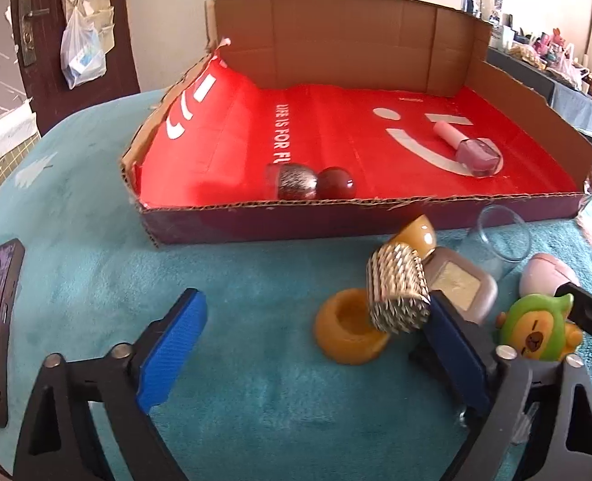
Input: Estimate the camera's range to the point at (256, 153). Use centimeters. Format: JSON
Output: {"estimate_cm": 22.5}
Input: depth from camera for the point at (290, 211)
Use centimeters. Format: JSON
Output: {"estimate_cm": 13.3}
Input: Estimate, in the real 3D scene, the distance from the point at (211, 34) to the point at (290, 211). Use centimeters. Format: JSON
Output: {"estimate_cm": 26.1}
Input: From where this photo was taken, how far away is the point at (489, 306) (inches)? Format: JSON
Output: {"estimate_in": 4.5}
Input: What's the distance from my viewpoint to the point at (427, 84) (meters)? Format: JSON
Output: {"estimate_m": 0.315}
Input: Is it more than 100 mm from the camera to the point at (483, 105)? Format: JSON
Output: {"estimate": true}
